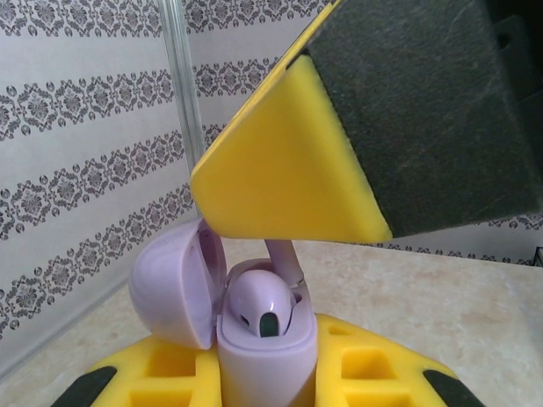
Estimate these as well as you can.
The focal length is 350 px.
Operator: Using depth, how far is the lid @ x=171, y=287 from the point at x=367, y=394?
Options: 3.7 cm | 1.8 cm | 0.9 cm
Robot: 3.7 cm
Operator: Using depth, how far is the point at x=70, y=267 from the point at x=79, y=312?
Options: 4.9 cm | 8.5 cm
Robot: 8.5 cm
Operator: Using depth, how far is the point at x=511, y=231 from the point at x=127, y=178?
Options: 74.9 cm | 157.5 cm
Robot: 74.9 cm
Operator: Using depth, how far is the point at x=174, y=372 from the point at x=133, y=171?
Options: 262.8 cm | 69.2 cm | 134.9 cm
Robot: 69.2 cm
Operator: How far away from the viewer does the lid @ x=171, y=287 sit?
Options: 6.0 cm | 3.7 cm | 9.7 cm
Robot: 6.0 cm
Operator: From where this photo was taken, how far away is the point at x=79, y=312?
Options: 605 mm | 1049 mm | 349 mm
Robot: 605 mm
